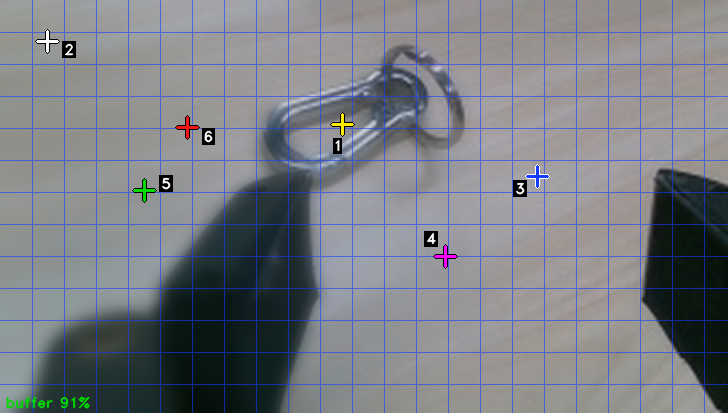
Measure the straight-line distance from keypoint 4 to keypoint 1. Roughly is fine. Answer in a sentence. It comes to 5 cm.
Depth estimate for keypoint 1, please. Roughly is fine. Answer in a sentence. I'd say 17 cm.
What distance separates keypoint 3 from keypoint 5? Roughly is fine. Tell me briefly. Best guess: 11 cm.
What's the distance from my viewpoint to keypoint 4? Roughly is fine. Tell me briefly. About 16 cm.
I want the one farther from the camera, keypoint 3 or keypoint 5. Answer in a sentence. It would be keypoint 3.
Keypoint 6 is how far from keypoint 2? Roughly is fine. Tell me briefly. About 4 cm, straight-line.
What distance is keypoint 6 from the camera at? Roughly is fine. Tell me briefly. 16 cm or so.
